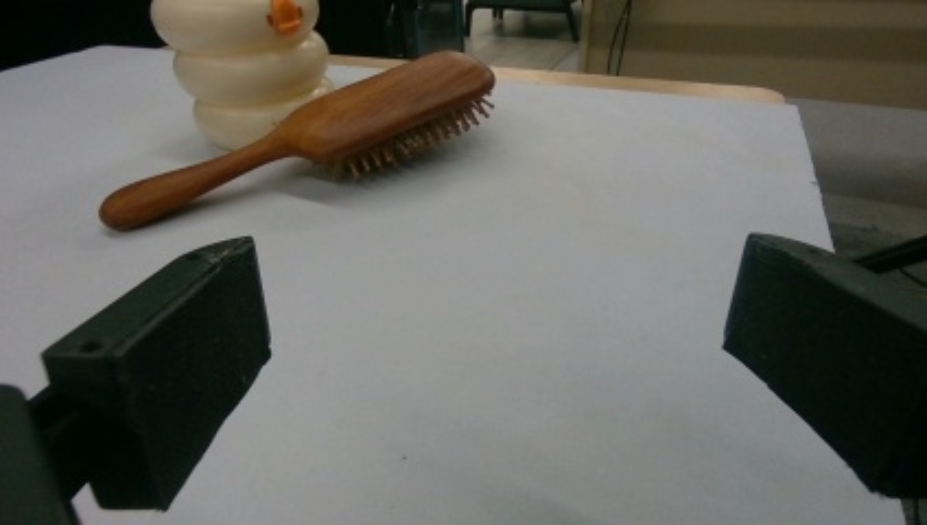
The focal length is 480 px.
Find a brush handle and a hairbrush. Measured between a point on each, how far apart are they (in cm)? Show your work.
Brush handle: at (136, 204), depth ≈ 25.6 cm
Hairbrush: at (366, 125), depth ≈ 26.9 cm
Gap in the image plane ≈ 13.1 cm
Depth gap = 26.9 − 25.6 = 1.3 cm
Distance = √(gap in the image plane² + depth gap²) = √(13.1² + 1.3²) = 13.2 cm
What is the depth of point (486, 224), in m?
0.249
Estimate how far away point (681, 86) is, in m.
0.455
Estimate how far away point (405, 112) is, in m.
0.274
